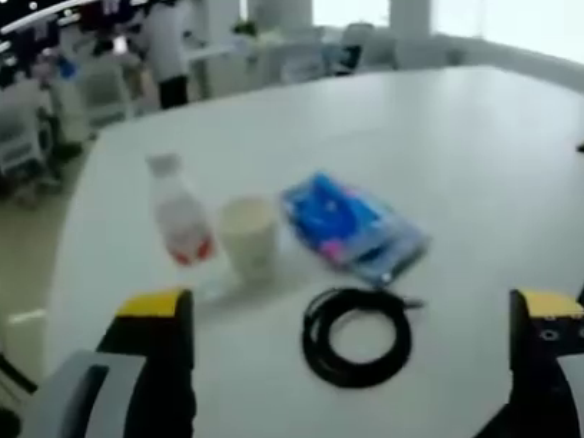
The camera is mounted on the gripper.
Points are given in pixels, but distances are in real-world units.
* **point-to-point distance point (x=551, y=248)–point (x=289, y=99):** 89.9 cm.
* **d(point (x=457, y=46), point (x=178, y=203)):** 298.4 cm.
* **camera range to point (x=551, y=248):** 31.6 cm.
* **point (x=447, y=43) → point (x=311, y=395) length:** 311.2 cm.
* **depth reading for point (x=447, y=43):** 229.2 cm.
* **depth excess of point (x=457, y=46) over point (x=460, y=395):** 199.6 cm.
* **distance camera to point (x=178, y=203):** 27.0 cm.
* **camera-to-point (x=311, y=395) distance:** 23.9 cm.
